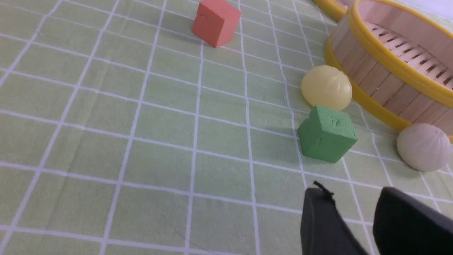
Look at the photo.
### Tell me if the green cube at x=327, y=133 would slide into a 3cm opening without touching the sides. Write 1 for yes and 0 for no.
0

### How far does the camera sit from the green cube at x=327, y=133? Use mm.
260

